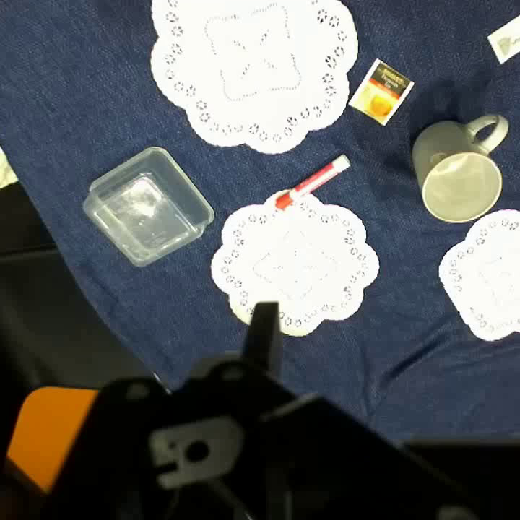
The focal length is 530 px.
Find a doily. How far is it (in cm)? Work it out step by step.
Pixel: (251, 56)
Opposite edges: (154, 76), (346, 76)
Apparent span = 346 - 154 = 192 px
Real span ≈ 23.3 cm
Distance = focal length * real span / apparent span = 530 * 23.3 / 192 = 64.3 cm
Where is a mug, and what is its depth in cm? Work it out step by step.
Pixel: (460, 181)
Opposite edges: (460, 123), (460, 222)
Apparent span = 222 - 123 = 99 px
Real span ≈ 12.1 cm
Distance = focal length * real span / apparent span = 530 * 12.1 / 99 = 64.8 cm
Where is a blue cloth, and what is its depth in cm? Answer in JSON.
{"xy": [46, 56], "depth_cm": 63.2}
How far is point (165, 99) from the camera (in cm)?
66.1
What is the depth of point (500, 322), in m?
0.903
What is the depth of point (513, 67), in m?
0.657
